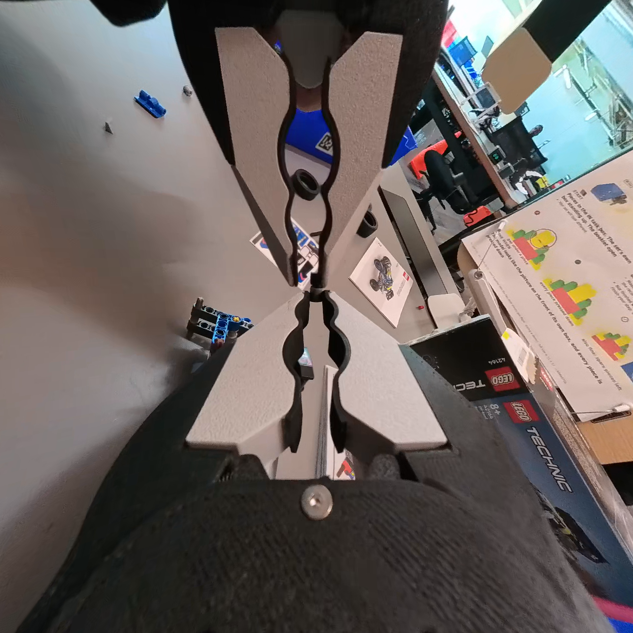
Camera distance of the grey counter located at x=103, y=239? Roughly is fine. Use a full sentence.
In this image, the depth of the grey counter located at x=103, y=239 is roughly 20 centimetres.

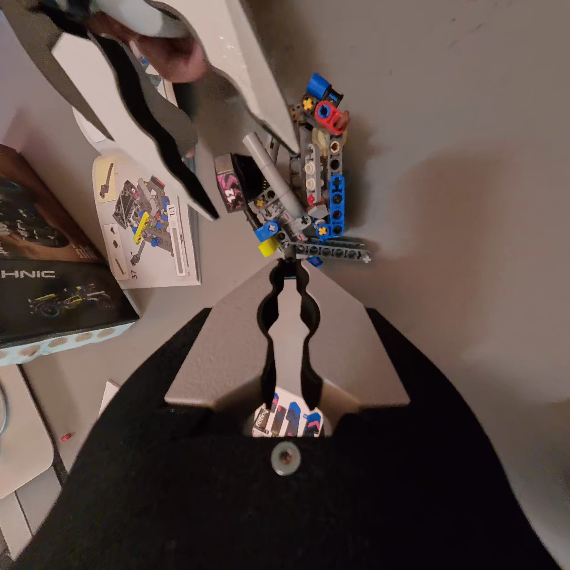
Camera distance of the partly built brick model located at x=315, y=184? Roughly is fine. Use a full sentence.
In this image, the depth of the partly built brick model located at x=315, y=184 is roughly 13 centimetres.

